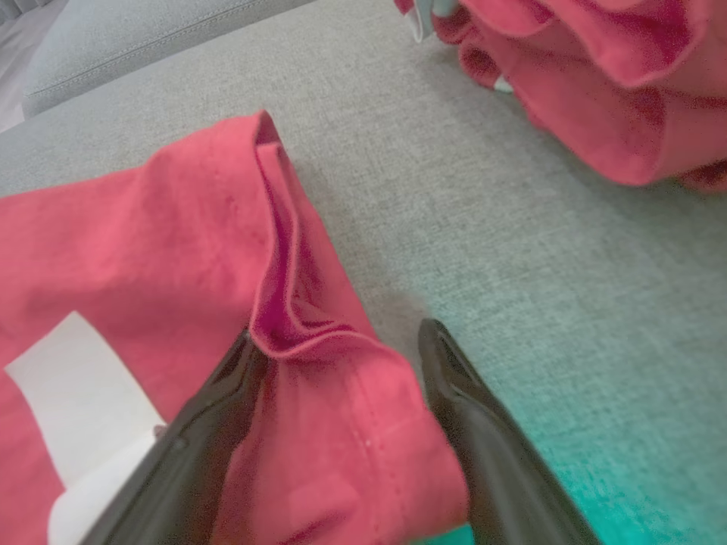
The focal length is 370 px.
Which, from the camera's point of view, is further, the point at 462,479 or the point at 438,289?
the point at 438,289

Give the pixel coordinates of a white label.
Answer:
(72, 386)

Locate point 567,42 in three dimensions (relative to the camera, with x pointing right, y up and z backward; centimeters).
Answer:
(4.8, 5.4, -9.4)

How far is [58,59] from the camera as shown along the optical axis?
441 millimetres

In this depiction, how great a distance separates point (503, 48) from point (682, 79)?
0.053 m

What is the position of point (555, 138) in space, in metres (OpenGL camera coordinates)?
(0.062, 0.043, -0.128)

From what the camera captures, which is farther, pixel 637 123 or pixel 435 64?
pixel 435 64

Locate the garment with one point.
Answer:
(117, 250)

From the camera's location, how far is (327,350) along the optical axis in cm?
8.4

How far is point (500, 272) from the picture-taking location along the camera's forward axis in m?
0.104

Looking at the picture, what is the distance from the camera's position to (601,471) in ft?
0.251

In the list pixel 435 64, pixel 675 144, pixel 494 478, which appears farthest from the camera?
pixel 435 64

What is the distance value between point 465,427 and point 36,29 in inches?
129.43

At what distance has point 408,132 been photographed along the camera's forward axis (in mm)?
143

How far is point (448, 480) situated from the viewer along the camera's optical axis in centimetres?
6.9

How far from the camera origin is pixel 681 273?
9.7 cm

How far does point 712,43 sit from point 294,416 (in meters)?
0.107

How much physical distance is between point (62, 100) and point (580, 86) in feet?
1.854

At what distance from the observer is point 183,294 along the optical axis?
0.096m
